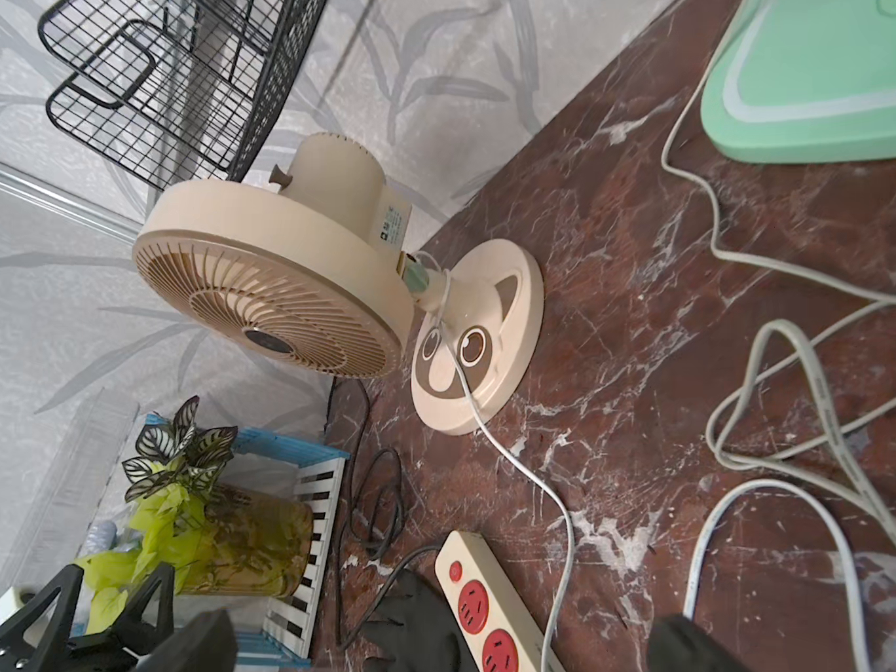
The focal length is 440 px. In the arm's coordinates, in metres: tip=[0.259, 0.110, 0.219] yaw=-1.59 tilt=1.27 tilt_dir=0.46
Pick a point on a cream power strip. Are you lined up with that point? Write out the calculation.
Cream power strip: pixel (501, 631)
Spot straight below the gripper: (837, 657)
Offset right in the picture ≈ -0.187 m
Offset up in the picture ≈ 0.016 m
Picture right, in the arm's axes = (cos(yaw), sin(yaw)) = (cos(-1.59), sin(-1.59)) = (-0.019, -1.000)
Picture up, in the arm's axes = (-sin(yaw), cos(yaw)) = (1.000, -0.019)
Move = offset right · picture right + offset up · picture up = -0.187 · (-0.019, -1.000) + 0.016 · (1.000, -0.019) = (0.020, 0.187) m
Target = tip + move = (0.259, 0.110) + (0.020, 0.187) = (0.279, 0.297) m
Length of the move = √(0.020² + 0.187²) = 0.188 m
Lined up (within 0.02 m)? 0.188 ≥ 0.02, so no
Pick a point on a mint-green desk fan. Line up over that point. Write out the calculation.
Mint-green desk fan: pixel (855, 71)
Spot straight below the gripper: (837, 657)
Offset right in the picture ≈ 0.114 m
Offset up in the picture ≈ 0.257 m
Picture right, in the arm's axes = (cos(yaw), sin(yaw)) = (cos(-1.59), sin(-1.59)) = (-0.019, -1.000)
Picture up, in the arm's axes = (-sin(yaw), cos(yaw)) = (1.000, -0.019)
Move = offset right · picture right + offset up · picture up = 0.114 · (-0.019, -1.000) + 0.257 · (1.000, -0.019) = (0.255, -0.119) m
Target = tip + move = (0.259, 0.110) + (0.255, -0.119) = (0.514, -0.009) m
Length of the move = √(0.255² + (-0.119)²) = 0.281 m
Lined up already (within 0.02 m)? 0.281 ≥ 0.02, so no
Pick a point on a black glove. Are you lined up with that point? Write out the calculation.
Black glove: pixel (427, 669)
Spot straight below the gripper: (837, 657)
Offset right in the picture ≈ -0.309 m
Offset up in the picture ≈ -0.006 m
Picture right, in the arm's axes = (cos(yaw), sin(yaw)) = (cos(-1.59), sin(-1.59)) = (-0.019, -1.000)
Picture up, in the arm's axes = (-sin(yaw), cos(yaw)) = (1.000, -0.019)
Move = offset right · picture right + offset up · picture up = -0.309 · (-0.019, -1.000) + (-0.006) · (1.000, -0.019) = (0.000, 0.309) m
Target = tip + move = (0.259, 0.110) + (0.000, 0.309) = (0.259, 0.419) m
Length of the move = √(0.000² + 0.309²) = 0.309 m
Lined up (within 0.02 m)? 0.309 ≥ 0.02, so no
